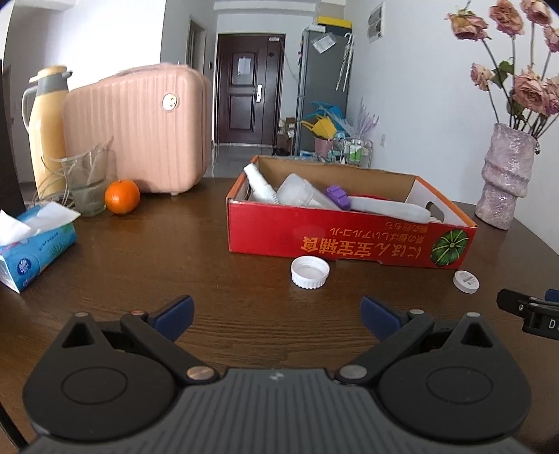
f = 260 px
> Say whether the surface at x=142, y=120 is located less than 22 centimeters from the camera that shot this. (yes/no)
no
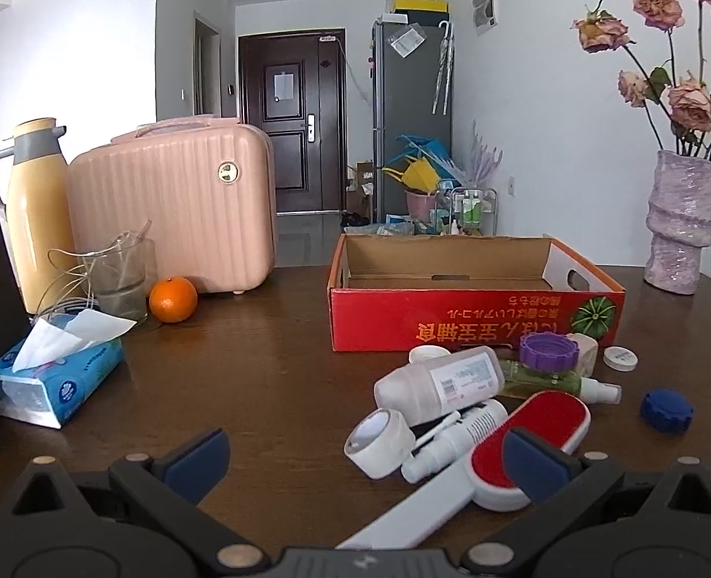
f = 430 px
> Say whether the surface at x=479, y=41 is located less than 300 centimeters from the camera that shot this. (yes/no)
yes
